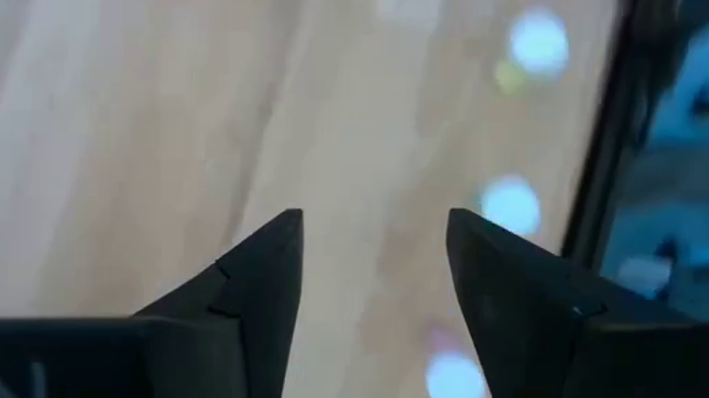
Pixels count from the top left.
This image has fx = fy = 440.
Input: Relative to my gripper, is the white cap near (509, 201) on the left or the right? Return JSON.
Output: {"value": "right"}
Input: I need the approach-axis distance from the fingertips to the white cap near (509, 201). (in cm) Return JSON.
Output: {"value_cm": 9.7}
